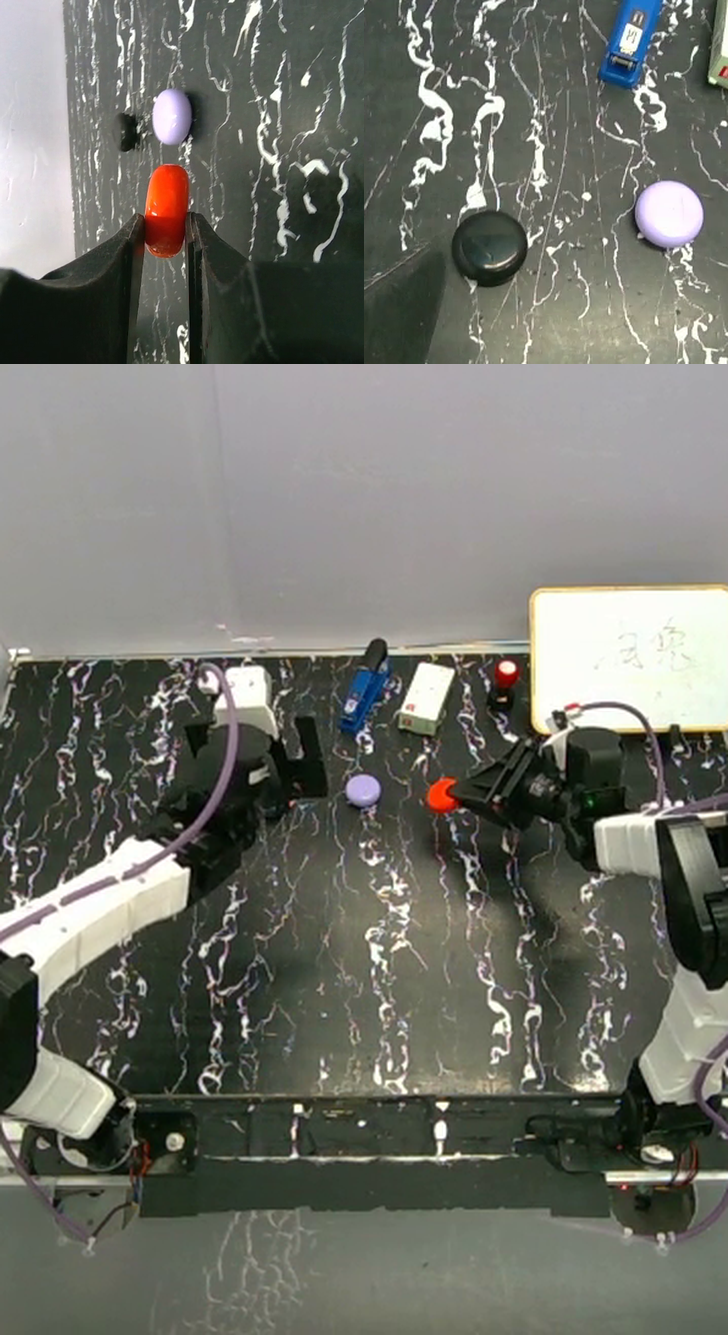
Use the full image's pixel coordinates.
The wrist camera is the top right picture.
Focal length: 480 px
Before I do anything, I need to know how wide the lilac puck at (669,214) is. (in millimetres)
50 mm.
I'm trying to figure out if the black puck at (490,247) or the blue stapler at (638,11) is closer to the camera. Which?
The black puck.
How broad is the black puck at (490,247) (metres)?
0.049 m.
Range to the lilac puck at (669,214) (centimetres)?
33.8 cm.
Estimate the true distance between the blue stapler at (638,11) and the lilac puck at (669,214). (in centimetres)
16.3 cm.
